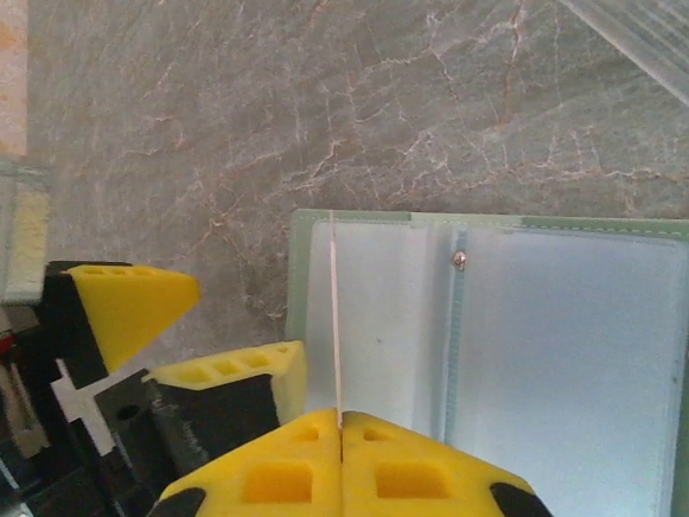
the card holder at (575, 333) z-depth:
5 in
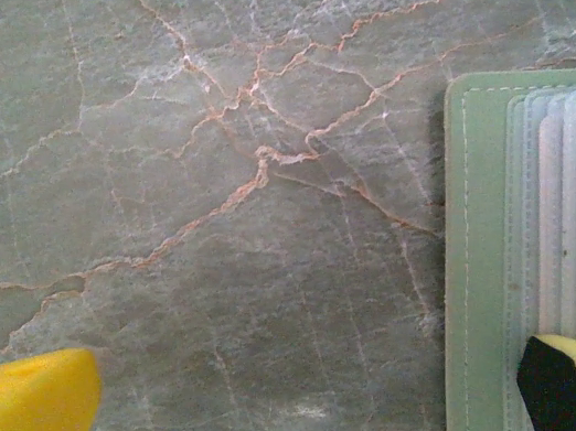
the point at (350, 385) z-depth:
4 in
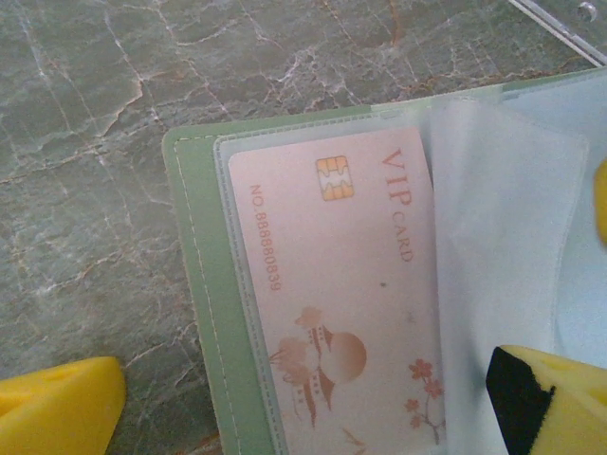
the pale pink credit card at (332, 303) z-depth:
4 in
